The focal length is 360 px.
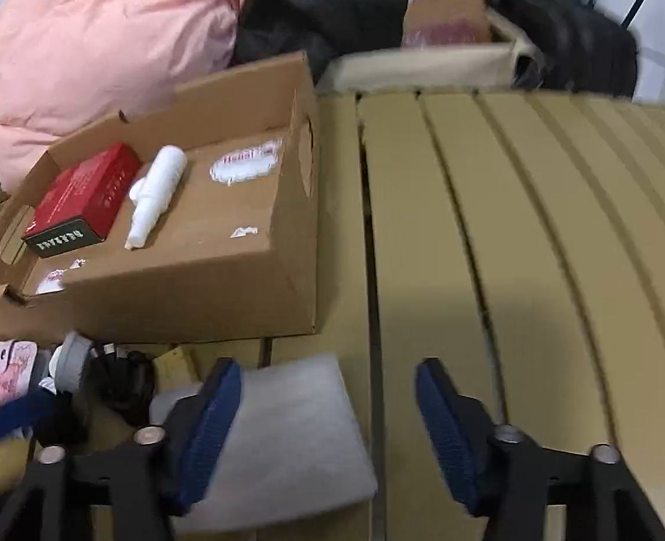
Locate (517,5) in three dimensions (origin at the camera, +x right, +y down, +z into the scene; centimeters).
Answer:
(23.8, -33.6, 32.0)

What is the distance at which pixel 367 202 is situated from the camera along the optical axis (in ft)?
0.77

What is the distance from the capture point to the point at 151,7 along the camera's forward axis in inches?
10.21

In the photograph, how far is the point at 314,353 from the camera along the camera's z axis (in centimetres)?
17.5

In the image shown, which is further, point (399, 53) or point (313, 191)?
point (399, 53)

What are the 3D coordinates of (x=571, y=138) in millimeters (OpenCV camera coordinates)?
(199, -109, 235)

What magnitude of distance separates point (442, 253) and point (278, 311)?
0.318 ft

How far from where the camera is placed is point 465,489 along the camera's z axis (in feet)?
0.22

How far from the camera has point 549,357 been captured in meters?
0.15

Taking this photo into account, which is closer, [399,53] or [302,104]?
[302,104]

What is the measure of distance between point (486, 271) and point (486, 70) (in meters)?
0.27

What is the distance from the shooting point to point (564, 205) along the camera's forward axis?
0.650 ft

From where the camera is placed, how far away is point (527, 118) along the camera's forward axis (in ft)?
0.85

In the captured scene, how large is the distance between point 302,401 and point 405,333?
2.70 inches

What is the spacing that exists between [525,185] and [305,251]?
15.7 cm

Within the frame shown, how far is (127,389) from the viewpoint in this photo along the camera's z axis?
0.538 ft

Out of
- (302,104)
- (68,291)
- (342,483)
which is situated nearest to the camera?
(342,483)

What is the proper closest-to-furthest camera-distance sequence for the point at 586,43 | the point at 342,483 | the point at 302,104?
the point at 342,483, the point at 302,104, the point at 586,43

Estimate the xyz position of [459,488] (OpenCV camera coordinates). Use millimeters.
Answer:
(30, 52, 70)

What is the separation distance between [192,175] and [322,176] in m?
0.11

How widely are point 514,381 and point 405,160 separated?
0.17 meters

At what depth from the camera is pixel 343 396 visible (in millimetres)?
124

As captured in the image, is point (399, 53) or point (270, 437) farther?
point (399, 53)
